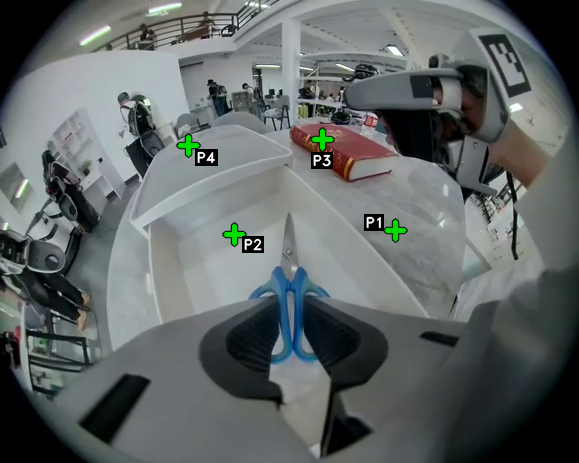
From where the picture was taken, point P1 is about 7.4 inches away.
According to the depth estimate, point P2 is 6.5 inches from the camera.
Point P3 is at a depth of 11.4 inches.
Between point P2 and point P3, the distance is 11.8 inches.
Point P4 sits 8.0 inches from the camera.
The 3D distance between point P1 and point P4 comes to 15.6 inches.
